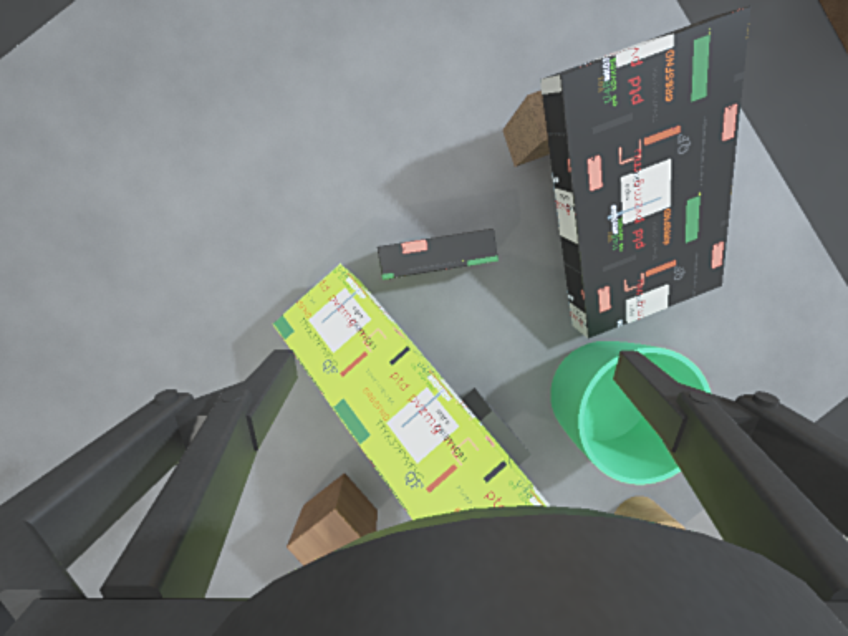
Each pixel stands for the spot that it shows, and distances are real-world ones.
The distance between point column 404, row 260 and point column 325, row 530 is 20.3cm.
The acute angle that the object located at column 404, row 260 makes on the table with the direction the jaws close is 10°.
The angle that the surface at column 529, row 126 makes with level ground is 88°.
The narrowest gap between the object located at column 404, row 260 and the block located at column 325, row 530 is 16.7cm.
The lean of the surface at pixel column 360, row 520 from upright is 1°.
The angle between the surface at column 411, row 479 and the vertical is 66°.
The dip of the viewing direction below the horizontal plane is 83°.
